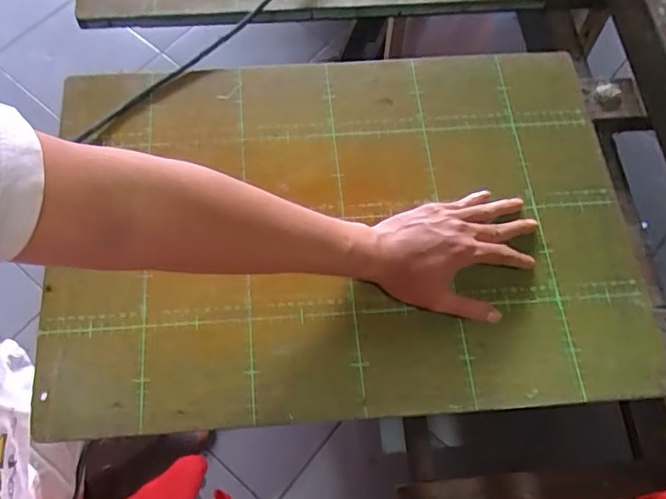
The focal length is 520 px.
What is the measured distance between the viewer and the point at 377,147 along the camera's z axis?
0.581m

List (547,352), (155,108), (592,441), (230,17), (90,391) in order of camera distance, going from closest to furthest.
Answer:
(90,391) → (547,352) → (155,108) → (230,17) → (592,441)

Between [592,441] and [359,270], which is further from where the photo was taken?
[592,441]

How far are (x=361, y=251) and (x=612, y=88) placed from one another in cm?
40.6

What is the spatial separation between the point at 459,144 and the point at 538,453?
94.4 cm

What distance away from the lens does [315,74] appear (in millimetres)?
603

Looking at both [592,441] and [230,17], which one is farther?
[592,441]

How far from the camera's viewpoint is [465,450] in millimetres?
1315

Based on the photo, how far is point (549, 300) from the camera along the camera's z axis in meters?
0.536

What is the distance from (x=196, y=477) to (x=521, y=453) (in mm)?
923

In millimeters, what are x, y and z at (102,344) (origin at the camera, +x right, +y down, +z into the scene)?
(-219, 90, 480)

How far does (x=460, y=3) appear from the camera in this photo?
2.167 feet

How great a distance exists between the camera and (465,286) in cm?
52.9

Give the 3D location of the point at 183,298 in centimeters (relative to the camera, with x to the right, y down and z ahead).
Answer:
(-14.7, 4.7, 49.9)

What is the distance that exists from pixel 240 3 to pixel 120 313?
0.406m

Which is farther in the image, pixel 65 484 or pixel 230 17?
pixel 230 17

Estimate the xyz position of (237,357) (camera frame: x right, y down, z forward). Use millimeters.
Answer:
(-91, 101, 487)

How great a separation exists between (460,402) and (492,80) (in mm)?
366

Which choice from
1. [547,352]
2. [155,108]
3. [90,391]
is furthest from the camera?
[155,108]

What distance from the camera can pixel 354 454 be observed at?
1.367m

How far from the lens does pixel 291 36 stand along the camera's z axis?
0.739 m

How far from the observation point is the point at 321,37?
2.459 feet

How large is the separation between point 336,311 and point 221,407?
141mm
